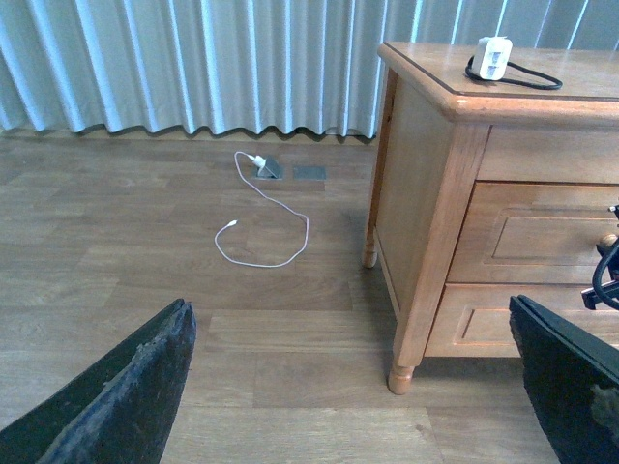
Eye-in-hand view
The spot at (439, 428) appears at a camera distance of 618 millimetres.
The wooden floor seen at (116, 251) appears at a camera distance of 1020 millimetres.
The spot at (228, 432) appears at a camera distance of 610 millimetres.
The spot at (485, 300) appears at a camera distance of 529 millimetres.
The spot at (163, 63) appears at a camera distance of 1579 millimetres.
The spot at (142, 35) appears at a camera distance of 1510 millimetres.
